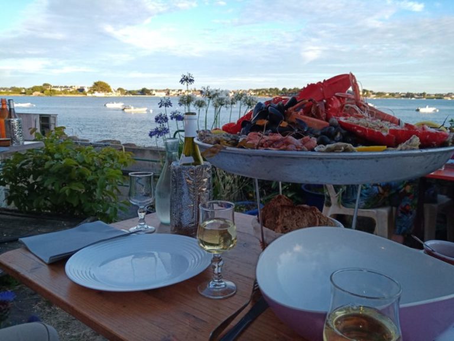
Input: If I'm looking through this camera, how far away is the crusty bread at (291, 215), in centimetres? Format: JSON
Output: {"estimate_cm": 96.2}
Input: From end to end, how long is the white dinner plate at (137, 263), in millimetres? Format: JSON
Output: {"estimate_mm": 271}
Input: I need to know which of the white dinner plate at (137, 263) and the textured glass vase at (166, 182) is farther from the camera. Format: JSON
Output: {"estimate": "textured glass vase"}
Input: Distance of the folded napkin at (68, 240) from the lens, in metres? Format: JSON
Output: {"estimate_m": 1.039}
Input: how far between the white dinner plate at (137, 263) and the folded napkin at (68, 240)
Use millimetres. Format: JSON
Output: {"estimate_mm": 170}
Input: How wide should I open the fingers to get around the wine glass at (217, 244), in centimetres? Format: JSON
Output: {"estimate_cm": 6.3}
